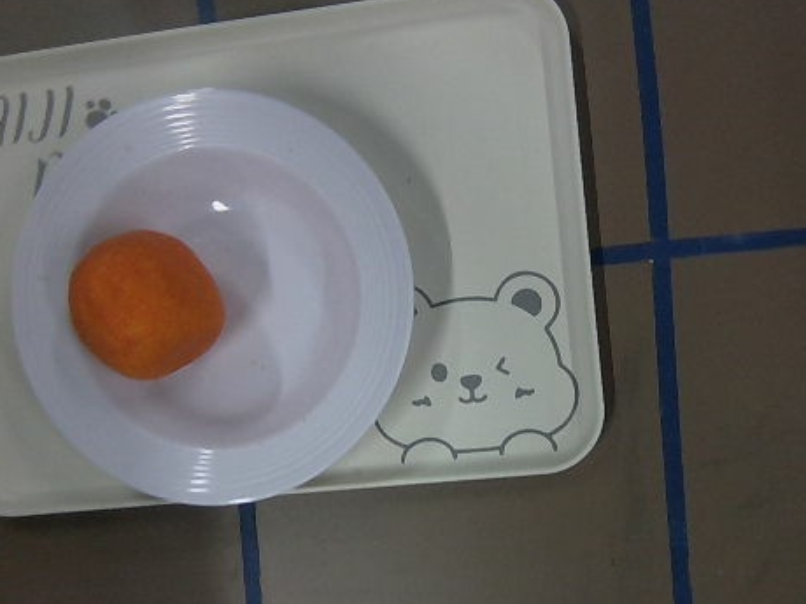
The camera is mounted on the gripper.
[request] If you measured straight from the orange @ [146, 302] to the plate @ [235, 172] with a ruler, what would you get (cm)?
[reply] around 9.8 cm
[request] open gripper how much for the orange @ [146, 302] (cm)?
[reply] around 7.1 cm
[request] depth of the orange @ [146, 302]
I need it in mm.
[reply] around 401 mm
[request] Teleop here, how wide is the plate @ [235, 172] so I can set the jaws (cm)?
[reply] around 22.6 cm
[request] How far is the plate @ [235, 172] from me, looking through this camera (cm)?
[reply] around 45.3 cm
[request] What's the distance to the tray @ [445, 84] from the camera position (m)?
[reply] around 0.447 m
